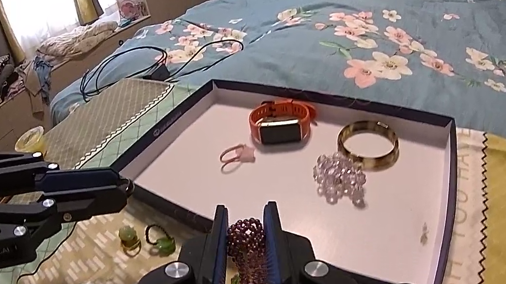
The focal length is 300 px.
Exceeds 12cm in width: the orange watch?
no

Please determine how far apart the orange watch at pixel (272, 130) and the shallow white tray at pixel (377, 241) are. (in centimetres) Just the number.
15

